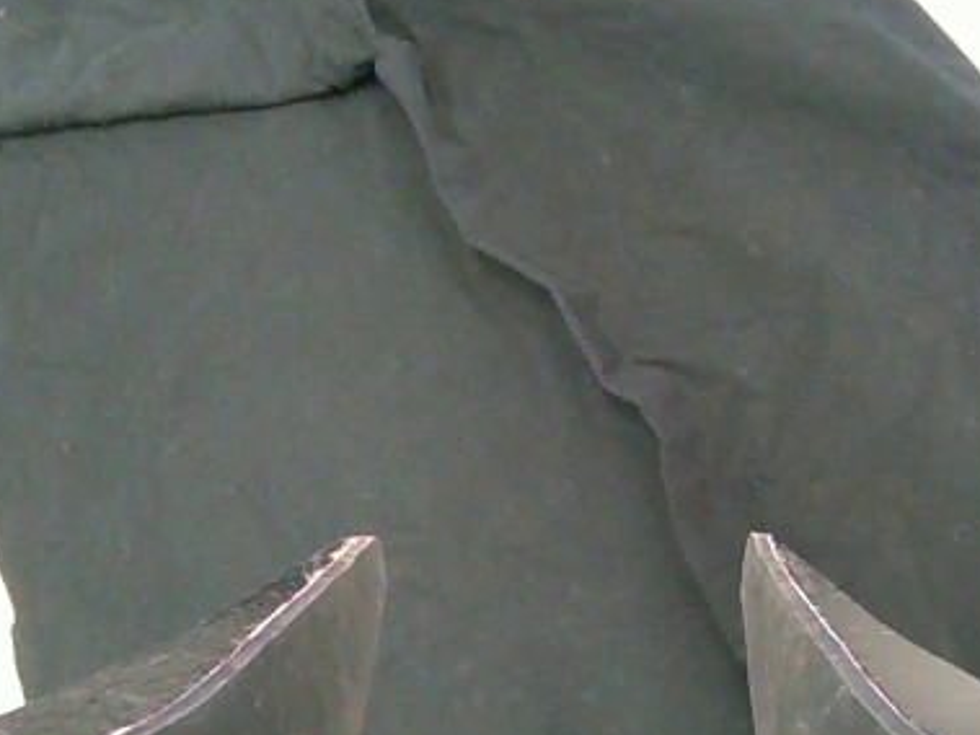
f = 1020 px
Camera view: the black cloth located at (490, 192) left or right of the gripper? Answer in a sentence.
With the gripper as reference, the black cloth sits to the left.
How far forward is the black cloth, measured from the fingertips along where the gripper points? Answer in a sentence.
The axial distance from the jaws to the black cloth is 6.9 inches.
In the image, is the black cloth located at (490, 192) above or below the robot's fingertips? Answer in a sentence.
In the image, the black cloth located at (490, 192) is above the robot's fingertips.
